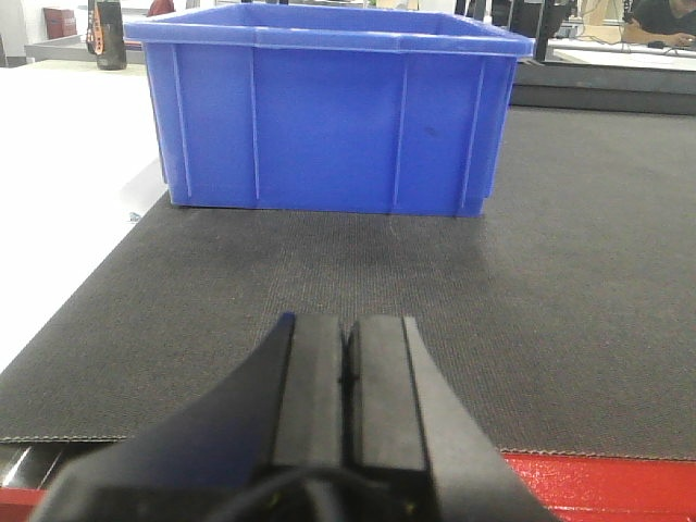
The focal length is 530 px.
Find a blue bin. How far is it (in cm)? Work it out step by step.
Pixel: (306, 108)
Edges: (154, 102), (504, 115)
Size in the image = √((504 - 154)² + (115 - 102)²) = 350 px
Physical size ≈ 31.7 cm
Distance = focal length × physical size / size in the image = 530 × 31.7 / 350 = 48.0 cm
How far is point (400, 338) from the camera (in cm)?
10.7
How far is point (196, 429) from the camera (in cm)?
7.6
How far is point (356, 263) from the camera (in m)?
0.44
